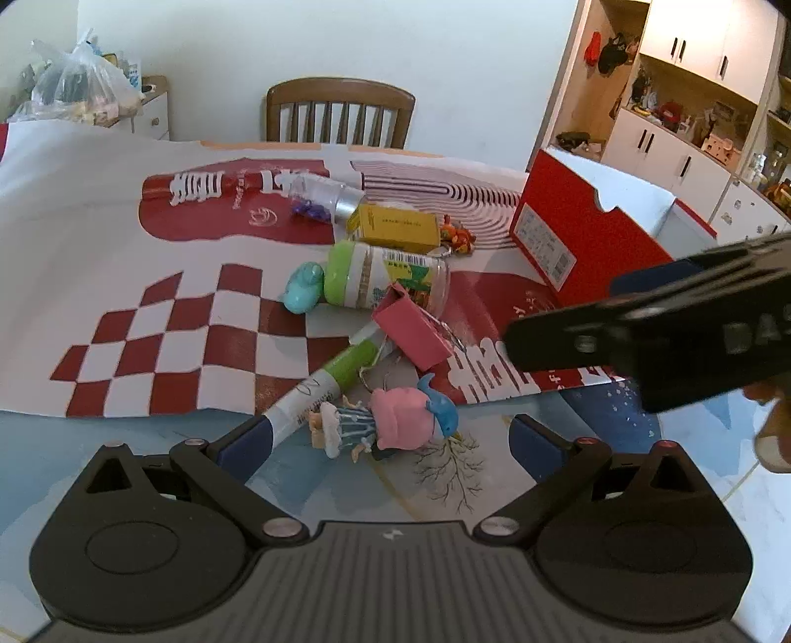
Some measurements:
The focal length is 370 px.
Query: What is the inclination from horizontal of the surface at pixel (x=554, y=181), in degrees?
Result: 89°
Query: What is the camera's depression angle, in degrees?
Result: 43°
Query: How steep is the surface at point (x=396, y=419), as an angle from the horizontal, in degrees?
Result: 17°
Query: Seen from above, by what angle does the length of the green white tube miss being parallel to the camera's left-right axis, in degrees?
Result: 51°
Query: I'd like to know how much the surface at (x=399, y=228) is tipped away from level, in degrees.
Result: 35°
